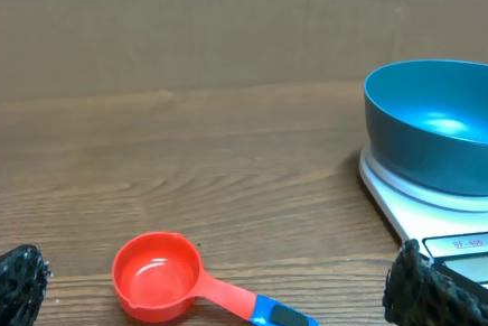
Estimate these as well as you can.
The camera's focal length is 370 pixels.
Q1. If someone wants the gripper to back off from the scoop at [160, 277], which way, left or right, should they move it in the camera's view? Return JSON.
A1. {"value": "right"}

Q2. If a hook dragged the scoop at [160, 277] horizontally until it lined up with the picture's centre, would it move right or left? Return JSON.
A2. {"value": "right"}

